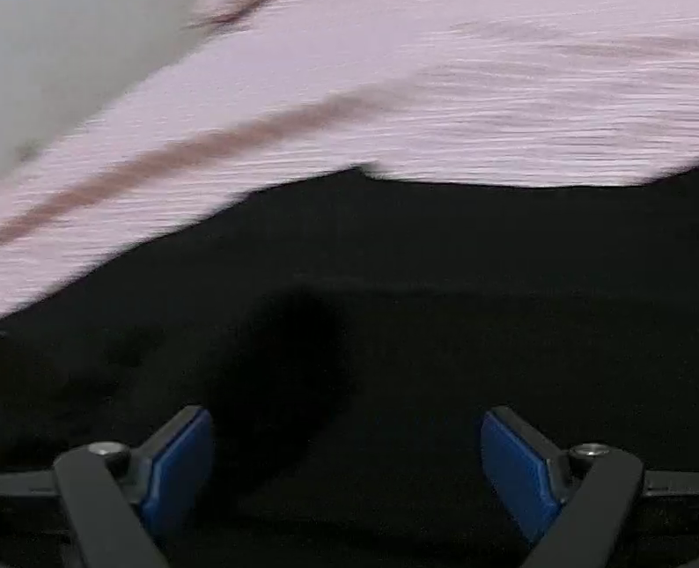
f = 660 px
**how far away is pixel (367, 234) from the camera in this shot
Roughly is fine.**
38cm.

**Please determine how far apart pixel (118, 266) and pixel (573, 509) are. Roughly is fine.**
42cm.

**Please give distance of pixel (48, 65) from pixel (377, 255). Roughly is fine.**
188cm.

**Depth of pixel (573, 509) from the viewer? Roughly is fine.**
8cm.

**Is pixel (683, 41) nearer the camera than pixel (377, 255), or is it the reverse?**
Pixel (377, 255).

